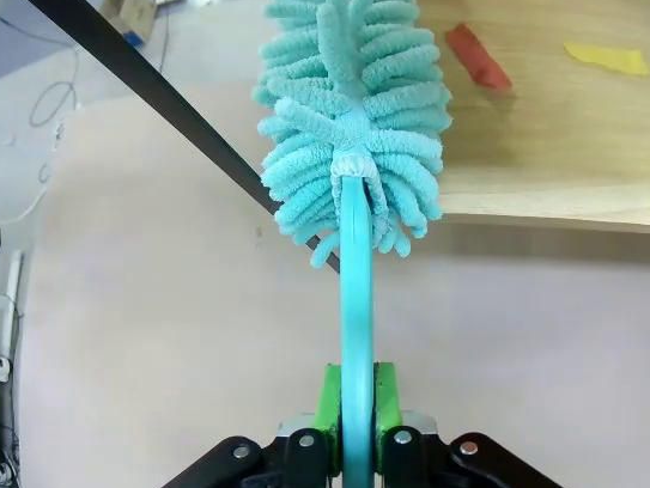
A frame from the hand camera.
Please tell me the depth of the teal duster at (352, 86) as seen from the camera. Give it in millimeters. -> About 125 mm
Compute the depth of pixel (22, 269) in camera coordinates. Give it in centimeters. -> About 160.3 cm
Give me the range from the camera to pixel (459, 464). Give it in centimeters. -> About 8.9 cm
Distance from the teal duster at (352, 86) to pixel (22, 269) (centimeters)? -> About 201.9 cm
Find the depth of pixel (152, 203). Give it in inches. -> About 17.0 in
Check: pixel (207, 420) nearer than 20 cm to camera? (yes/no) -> No
